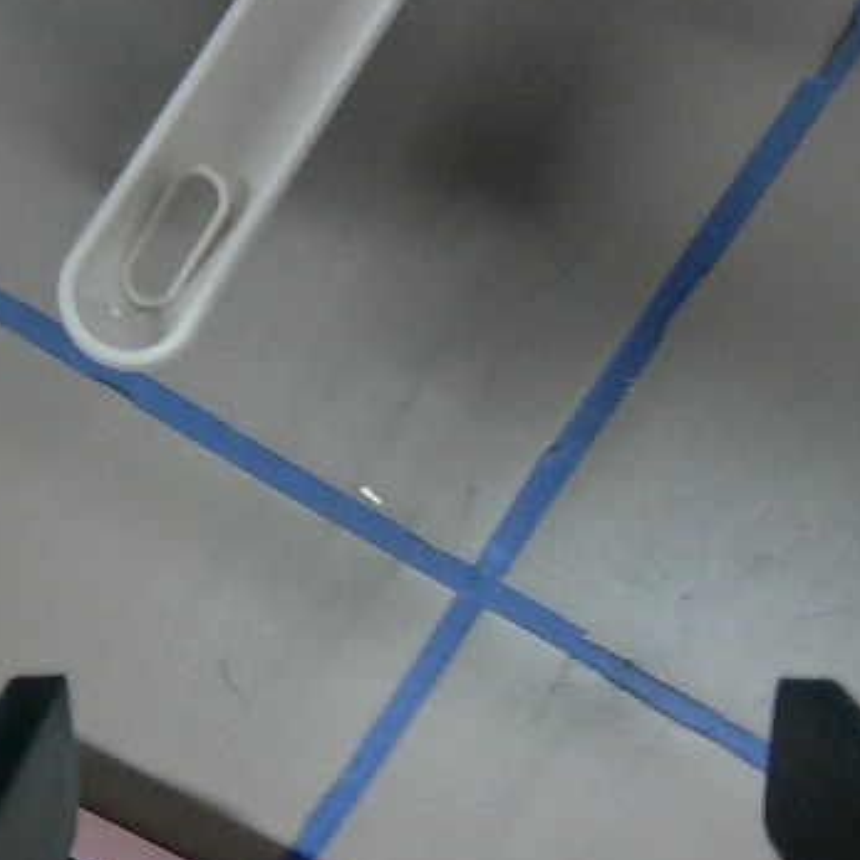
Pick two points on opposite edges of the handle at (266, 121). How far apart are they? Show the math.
Actual span ~ 3.9 cm
Opposite edges: (191, 71), (309, 149)
Span in pixels = sqrt((309 - 191)**2 + (149 - 71)**2) = 141 px
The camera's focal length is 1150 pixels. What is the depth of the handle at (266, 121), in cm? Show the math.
Depth = focal length * actual span / span in pixels = 1150 * 3.9 / 141 = 31.8 cm
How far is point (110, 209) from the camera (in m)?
0.32
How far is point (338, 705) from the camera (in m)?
0.34
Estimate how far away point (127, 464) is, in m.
0.34
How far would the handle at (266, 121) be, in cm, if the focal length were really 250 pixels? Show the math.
Depth = focal length * actual span / span in pixels = 250 * 3.9 / 141 = 6.9 cm
